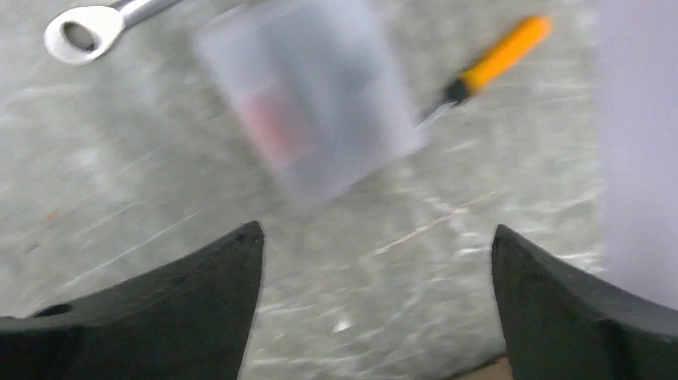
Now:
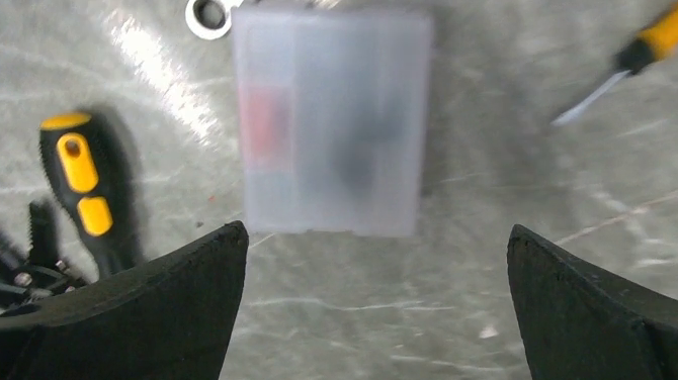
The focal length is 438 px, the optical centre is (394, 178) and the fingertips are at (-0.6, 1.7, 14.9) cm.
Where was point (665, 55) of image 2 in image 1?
[478, 91]
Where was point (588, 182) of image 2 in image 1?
[423, 189]
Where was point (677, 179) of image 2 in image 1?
[484, 185]
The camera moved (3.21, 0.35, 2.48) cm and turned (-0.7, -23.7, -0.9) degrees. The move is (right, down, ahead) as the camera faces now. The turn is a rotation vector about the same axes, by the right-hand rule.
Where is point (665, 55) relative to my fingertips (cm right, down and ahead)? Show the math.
Match in image 1: (478, 91)
Lens distortion: small, but the point shifts too little to triangulate reliably
Depth by eye: about 22.5 cm
Right of the camera: about 14.1 cm
Down from the camera: about -6.4 cm
From the fingertips = (right, down, depth) - fingertips = (14.1, -6.4, 22.5) - (-0.6, 1.7, 14.9) = (14.7, -8.1, 7.6) cm
If I closed now, would that point be between the fingertips? no
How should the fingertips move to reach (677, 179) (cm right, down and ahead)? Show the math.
Match in image 1: (484, 185)
Lens distortion: small, but the point shifts too little to triangulate reliably
Depth by eye: about 26.5 cm
Right of the camera: about 17.3 cm
Down from the camera: about 0.0 cm
From the fingertips = (right, down, depth) - fingertips = (17.3, 0.0, 26.5) - (-0.6, 1.7, 14.9) = (17.9, -1.7, 11.6) cm
If I closed now, would that point be between the fingertips? no
